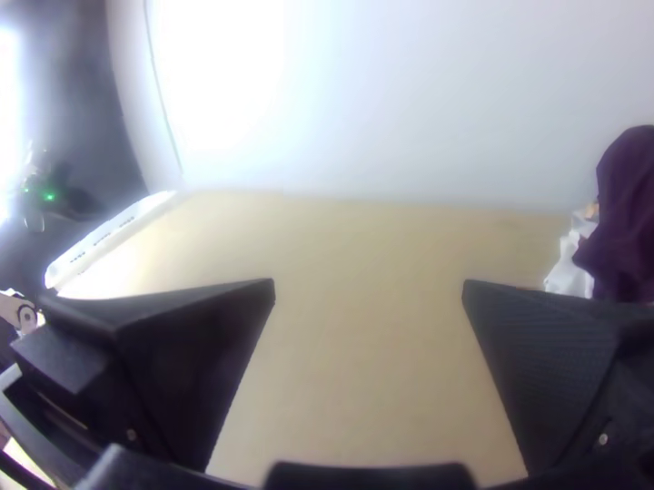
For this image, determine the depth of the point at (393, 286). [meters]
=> The camera is 0.411 meters from the point at (393, 286).
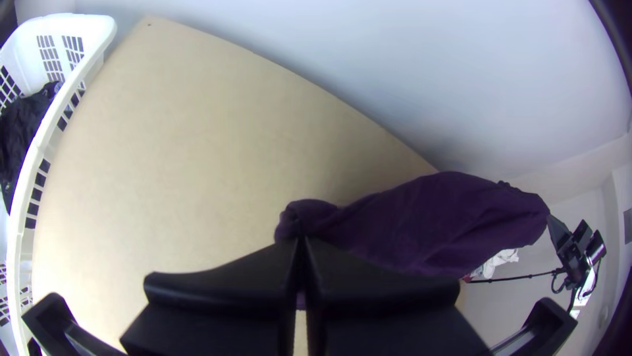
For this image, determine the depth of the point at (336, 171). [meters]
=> The camera is 0.395 meters from the point at (336, 171).
